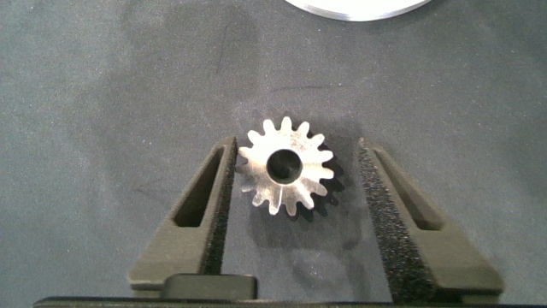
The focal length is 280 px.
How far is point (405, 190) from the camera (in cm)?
9.3
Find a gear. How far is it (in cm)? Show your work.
Pixel: (284, 170)
Edges: (282, 204), (289, 119)
Size in pixels = √((289 - 282)² + (204 - 119)²) = 85 px
Physical size ≈ 3.6 cm
Depth = focal length · physical size / size in pixels = 280 · 3.6 / 85 = 11.9 cm
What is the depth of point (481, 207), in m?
0.14
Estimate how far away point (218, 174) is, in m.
0.10
